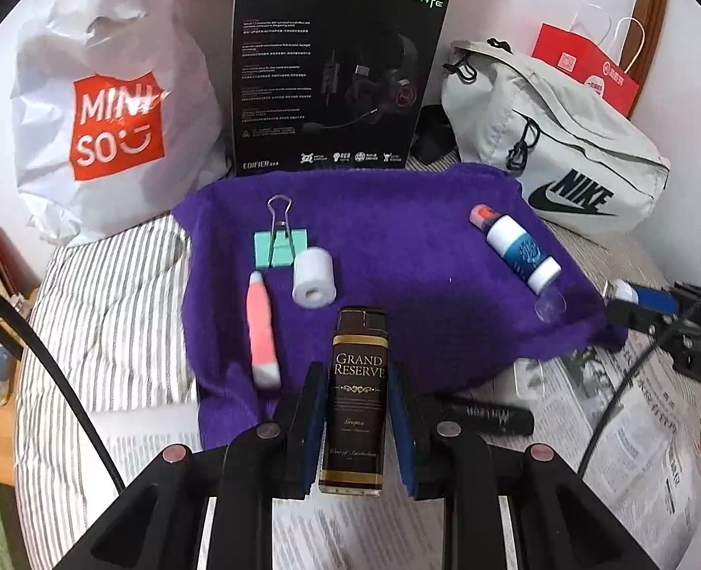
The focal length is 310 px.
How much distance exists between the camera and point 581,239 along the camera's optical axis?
35.5cm

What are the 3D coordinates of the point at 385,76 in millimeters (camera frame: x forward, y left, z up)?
(271, -35, 219)

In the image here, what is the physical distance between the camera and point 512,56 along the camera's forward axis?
24.2cm

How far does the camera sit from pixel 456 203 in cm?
32.1

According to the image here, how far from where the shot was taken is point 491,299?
24.7 centimetres

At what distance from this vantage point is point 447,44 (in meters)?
0.328

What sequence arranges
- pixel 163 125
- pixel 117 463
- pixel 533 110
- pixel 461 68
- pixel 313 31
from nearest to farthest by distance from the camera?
pixel 117 463
pixel 163 125
pixel 313 31
pixel 533 110
pixel 461 68

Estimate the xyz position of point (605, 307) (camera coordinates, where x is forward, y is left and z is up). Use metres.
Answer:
(0.160, -0.174, -0.014)

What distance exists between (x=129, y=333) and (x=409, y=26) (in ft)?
1.223

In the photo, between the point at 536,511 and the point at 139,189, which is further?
the point at 139,189

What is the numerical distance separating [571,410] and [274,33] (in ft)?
1.351

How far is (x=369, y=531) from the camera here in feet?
0.437

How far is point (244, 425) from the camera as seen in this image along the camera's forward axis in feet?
0.424

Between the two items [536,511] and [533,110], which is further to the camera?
[533,110]

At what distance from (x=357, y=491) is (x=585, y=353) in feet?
0.844

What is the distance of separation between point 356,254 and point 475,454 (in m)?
0.208

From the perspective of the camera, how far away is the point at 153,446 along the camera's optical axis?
14.1 cm

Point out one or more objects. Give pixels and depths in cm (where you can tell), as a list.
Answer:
- mint binder clip (279, 240): 23.5 cm
- Miniso bag (108, 107)
- pink-and-white pen-shaped cutter (261, 330): 19.1 cm
- black headset box (333, 76): 25.9 cm
- purple towel (412, 243): 27.8 cm
- white tape roll (314, 276): 20.5 cm
